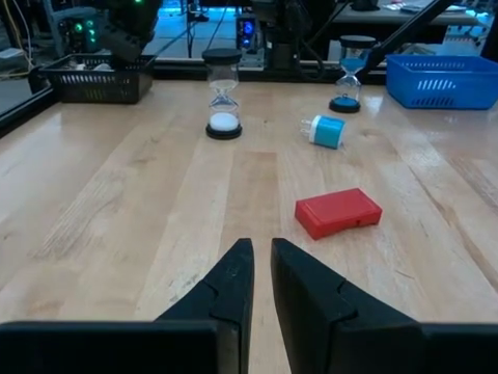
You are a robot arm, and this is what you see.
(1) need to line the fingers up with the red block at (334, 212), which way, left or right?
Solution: right
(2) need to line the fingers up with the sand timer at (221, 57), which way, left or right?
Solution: left
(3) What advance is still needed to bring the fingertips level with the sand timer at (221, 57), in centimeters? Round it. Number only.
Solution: 30
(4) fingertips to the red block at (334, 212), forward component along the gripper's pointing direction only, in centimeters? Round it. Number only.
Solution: 15
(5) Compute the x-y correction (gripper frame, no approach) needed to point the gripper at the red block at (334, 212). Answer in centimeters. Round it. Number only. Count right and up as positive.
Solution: [7, -5]
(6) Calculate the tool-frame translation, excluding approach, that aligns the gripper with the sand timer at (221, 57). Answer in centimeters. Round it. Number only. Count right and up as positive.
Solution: [-2, 7]
